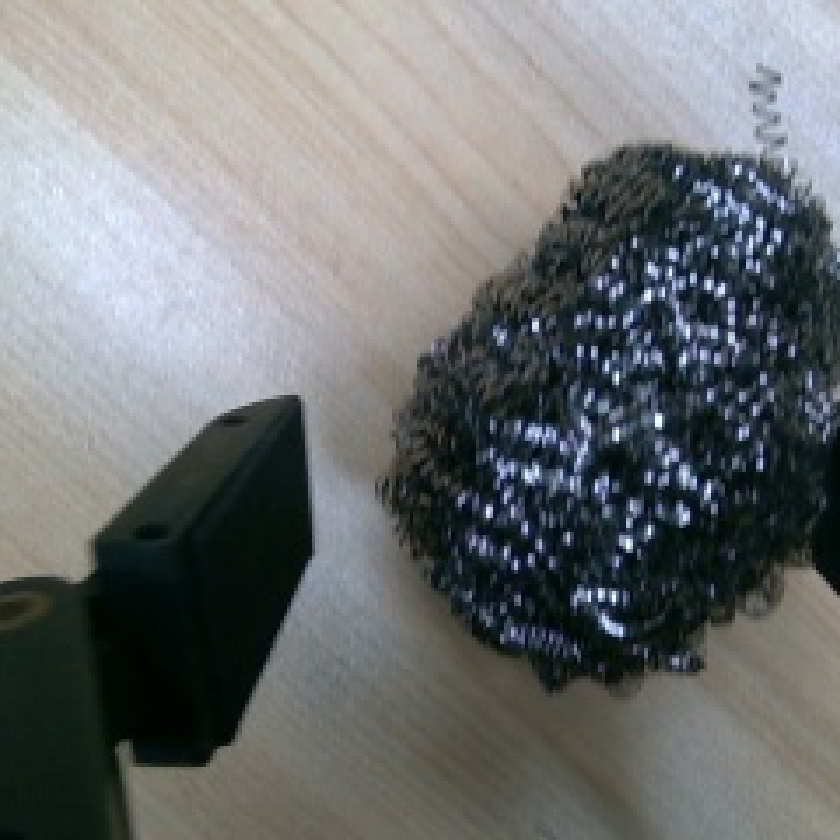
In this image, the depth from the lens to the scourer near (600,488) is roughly 81 millimetres.
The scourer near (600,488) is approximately 61 millimetres in width.
